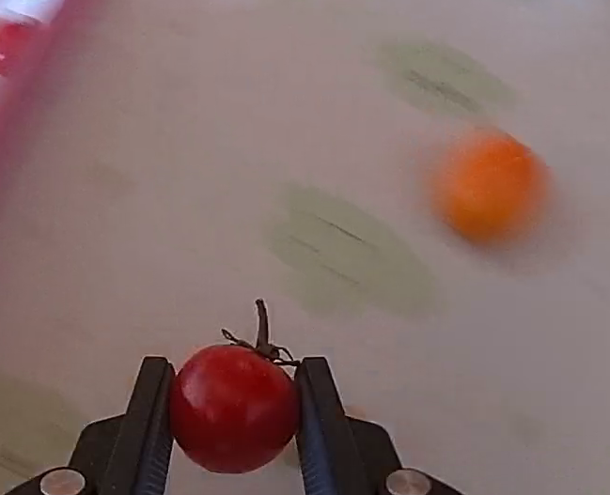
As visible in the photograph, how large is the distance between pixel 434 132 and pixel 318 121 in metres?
0.048

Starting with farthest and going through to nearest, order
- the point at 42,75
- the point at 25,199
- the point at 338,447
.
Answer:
1. the point at 42,75
2. the point at 25,199
3. the point at 338,447

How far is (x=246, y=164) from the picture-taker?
0.722 ft

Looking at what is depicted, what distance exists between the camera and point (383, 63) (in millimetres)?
246

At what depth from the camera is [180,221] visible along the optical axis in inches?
8.19

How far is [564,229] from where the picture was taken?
0.683 ft

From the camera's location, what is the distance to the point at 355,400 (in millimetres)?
180

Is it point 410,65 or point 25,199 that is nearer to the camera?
point 25,199

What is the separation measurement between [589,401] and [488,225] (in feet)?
0.235

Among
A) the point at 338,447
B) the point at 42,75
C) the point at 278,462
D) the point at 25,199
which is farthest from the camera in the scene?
the point at 42,75

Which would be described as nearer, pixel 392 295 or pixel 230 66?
pixel 392 295

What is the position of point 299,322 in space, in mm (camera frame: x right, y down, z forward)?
(-2, 25, 191)

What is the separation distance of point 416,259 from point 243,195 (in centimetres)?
6.8

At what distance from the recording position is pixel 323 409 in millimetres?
104

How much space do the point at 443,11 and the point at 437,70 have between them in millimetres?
42

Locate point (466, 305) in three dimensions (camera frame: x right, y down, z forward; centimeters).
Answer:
(5.6, 2.0, 19.5)

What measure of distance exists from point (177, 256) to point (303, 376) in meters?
0.098

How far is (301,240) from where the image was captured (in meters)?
0.206

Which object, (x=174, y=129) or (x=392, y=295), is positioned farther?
(x=174, y=129)

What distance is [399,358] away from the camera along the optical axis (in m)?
0.186

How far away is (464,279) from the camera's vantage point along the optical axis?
0.654 ft

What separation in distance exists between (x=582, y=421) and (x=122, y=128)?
0.686 ft

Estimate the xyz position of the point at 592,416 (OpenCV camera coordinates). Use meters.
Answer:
(0.100, 0.058, 0.175)
